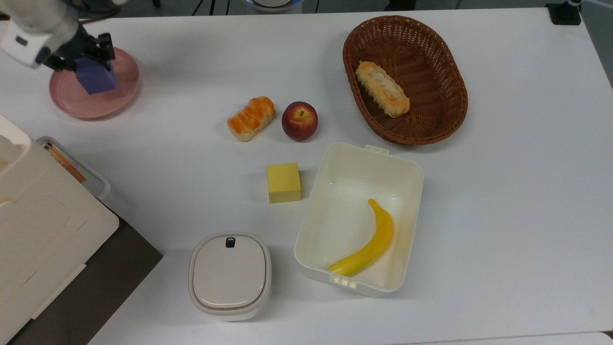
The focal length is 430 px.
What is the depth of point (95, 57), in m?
0.84
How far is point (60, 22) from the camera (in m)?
0.69
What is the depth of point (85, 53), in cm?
81.3
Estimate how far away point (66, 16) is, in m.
0.70
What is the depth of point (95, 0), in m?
0.64
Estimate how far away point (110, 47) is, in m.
0.83
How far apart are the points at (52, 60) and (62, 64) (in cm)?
2.6
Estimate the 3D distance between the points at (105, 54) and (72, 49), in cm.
10.5
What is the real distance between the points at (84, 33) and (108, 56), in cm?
8.3
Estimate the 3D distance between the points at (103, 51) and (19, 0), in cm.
26.0
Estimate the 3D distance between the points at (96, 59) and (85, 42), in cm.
6.9
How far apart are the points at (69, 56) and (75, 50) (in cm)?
2.1
